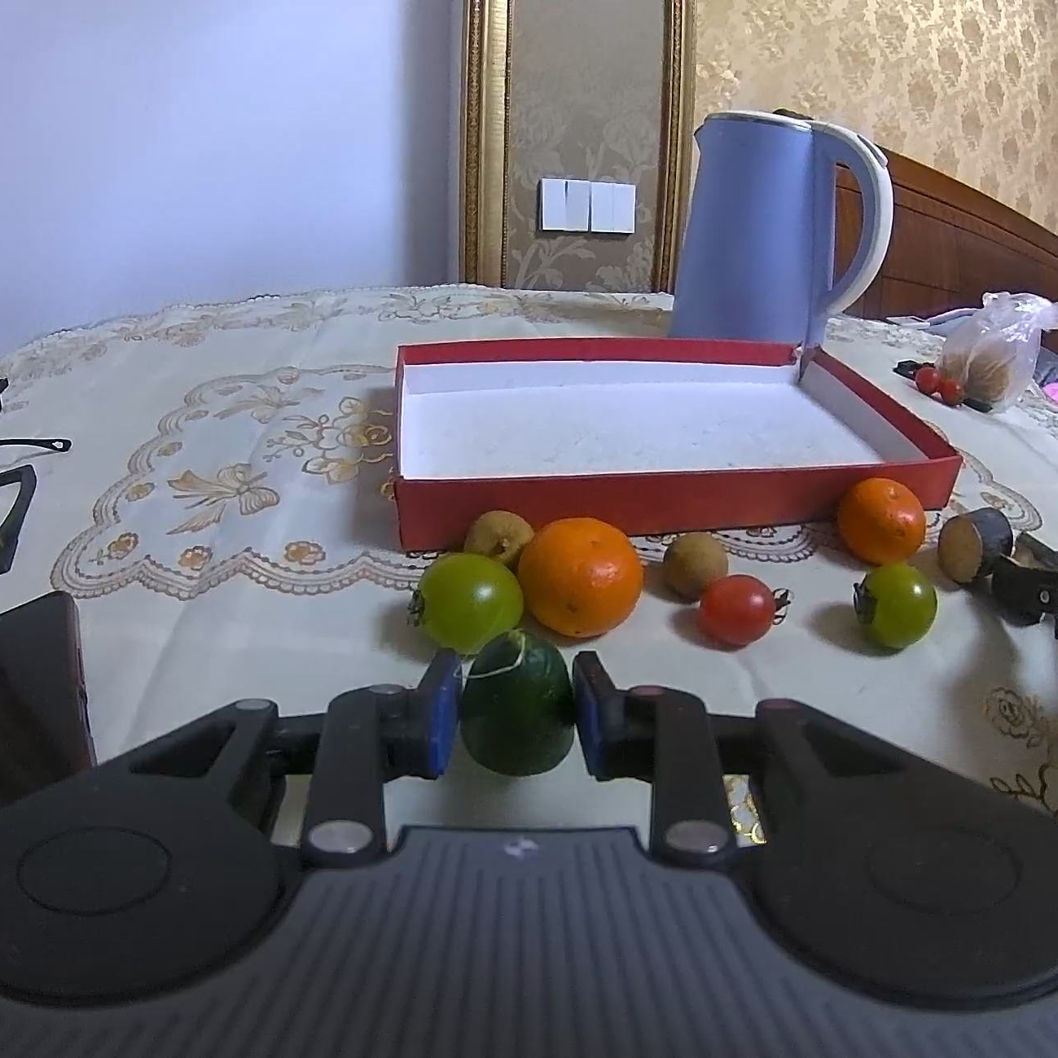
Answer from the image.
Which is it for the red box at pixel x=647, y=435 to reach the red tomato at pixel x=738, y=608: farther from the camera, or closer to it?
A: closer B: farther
A
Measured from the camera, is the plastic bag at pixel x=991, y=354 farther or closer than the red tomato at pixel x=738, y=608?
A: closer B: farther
B
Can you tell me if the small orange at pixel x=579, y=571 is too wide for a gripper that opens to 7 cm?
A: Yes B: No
B
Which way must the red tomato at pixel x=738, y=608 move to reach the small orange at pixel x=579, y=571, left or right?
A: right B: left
B
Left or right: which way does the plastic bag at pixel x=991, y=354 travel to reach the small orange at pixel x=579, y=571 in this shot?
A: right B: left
B
